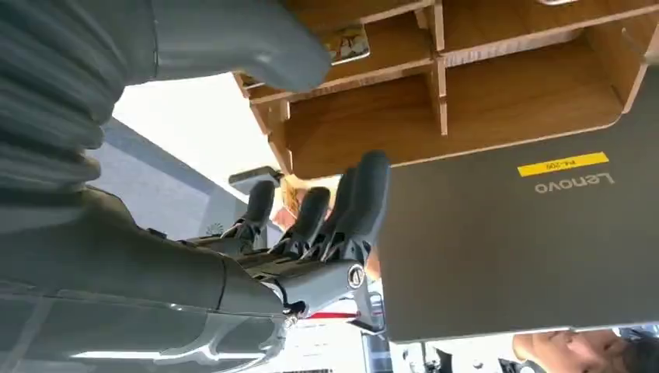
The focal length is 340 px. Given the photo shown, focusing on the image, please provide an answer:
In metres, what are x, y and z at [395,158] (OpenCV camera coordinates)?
(0.041, -0.019, 0.210)

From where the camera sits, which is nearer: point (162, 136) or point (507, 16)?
point (507, 16)

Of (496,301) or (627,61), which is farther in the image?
(496,301)

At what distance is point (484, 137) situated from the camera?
0.656ft

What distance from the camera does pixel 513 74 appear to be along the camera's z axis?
212 millimetres

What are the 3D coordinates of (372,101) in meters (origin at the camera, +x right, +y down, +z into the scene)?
(0.029, -0.061, 0.233)

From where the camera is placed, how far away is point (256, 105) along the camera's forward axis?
0.617 ft

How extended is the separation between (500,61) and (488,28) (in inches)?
2.45

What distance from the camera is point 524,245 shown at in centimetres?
28.5

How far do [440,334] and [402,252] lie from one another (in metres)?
0.078

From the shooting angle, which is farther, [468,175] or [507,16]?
[468,175]

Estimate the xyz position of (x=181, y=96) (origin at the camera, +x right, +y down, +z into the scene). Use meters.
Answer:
(-0.150, -0.093, 0.338)

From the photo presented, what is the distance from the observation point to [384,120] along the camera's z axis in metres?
0.224

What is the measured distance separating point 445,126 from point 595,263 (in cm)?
18.1

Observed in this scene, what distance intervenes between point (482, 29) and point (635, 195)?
238 millimetres

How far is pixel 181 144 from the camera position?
424 millimetres

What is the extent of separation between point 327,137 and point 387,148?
0.044 m

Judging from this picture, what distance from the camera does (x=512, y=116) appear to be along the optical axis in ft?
0.660

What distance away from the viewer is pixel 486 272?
28.0 centimetres

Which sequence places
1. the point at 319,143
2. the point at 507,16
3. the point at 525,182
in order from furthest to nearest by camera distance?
1. the point at 525,182
2. the point at 319,143
3. the point at 507,16

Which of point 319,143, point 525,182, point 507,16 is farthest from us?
point 525,182

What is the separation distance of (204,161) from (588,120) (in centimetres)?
42.7

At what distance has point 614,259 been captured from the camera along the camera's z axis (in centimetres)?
26.0
